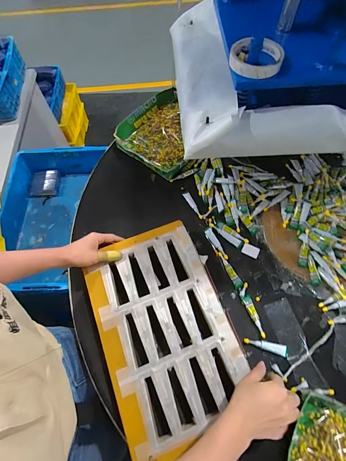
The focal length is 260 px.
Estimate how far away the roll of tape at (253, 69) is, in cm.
46.3
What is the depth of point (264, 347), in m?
0.496
